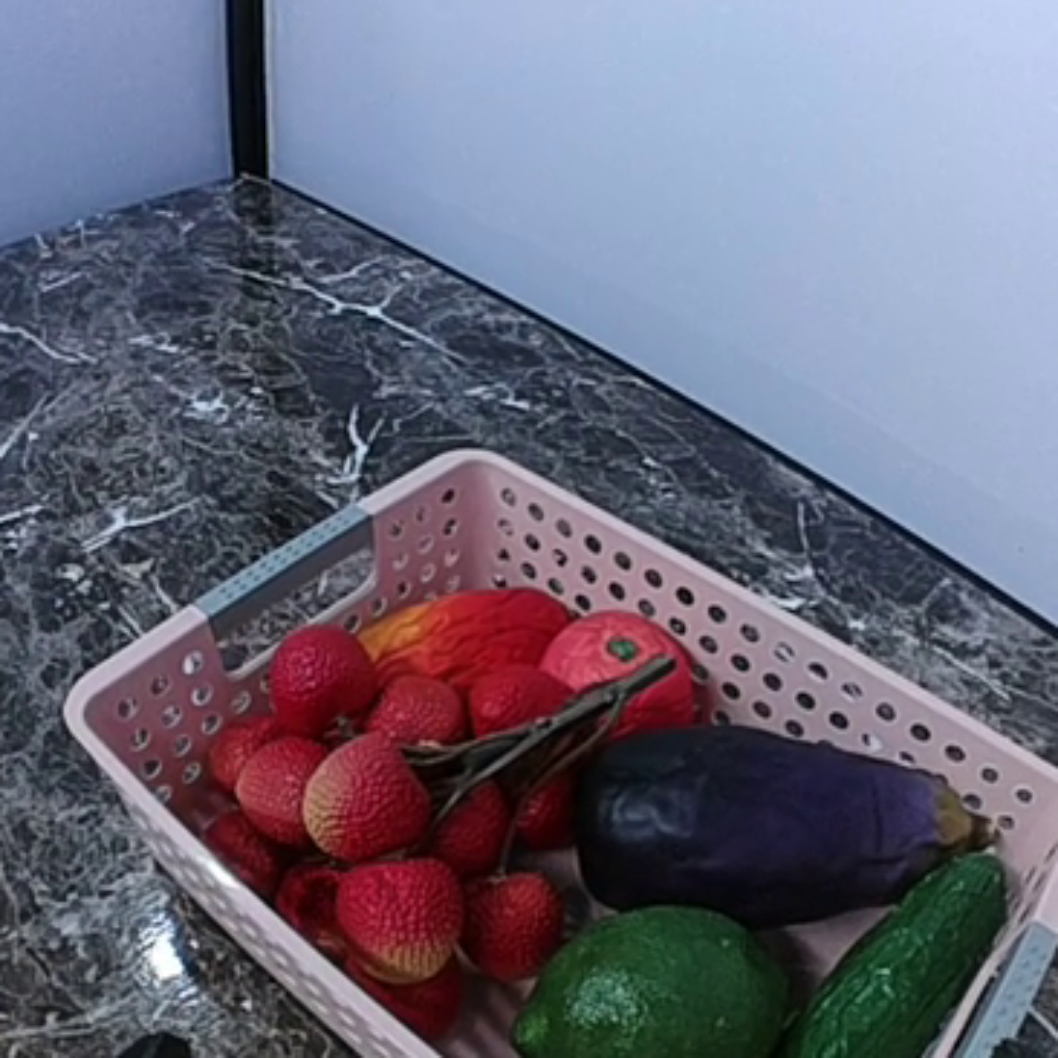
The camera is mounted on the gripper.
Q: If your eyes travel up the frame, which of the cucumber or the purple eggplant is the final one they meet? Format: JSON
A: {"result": "the purple eggplant"}
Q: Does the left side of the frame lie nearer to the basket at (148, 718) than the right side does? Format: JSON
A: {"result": "yes"}
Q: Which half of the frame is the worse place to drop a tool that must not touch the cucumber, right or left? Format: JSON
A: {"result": "right"}
